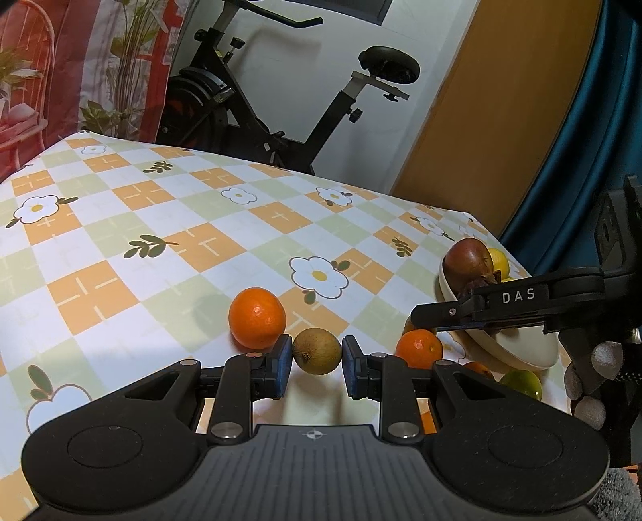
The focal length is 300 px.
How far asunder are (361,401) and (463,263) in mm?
198

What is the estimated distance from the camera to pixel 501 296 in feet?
0.49

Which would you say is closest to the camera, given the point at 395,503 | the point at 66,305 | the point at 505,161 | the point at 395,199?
the point at 395,503

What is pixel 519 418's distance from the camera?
5.4 centimetres

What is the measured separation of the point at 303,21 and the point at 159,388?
1.34 metres

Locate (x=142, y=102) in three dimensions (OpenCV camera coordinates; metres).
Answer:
(-0.593, -0.576, 0.784)

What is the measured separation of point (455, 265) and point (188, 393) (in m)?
0.30

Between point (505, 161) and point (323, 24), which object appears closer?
point (505, 161)

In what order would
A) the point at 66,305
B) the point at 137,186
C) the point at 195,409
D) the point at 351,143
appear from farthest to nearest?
the point at 351,143 > the point at 137,186 > the point at 66,305 > the point at 195,409

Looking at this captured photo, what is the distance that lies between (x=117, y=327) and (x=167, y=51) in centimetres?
106.4

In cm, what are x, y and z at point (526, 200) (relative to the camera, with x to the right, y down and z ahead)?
(54.3, -18.0, 61.8)

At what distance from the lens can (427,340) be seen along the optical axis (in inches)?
8.17

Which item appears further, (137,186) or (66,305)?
(137,186)

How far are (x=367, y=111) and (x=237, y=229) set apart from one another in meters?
1.10

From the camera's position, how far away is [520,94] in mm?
490

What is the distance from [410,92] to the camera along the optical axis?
1.05 meters

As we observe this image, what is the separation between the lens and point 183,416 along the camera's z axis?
7.1cm

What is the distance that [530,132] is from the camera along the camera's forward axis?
531 millimetres

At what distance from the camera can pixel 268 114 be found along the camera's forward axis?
1.23 meters

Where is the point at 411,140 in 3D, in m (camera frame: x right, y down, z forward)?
(0.386, -0.521, 1.086)

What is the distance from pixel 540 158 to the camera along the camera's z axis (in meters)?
0.55

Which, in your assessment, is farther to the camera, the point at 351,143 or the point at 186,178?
the point at 351,143

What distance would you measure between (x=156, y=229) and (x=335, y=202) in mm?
257
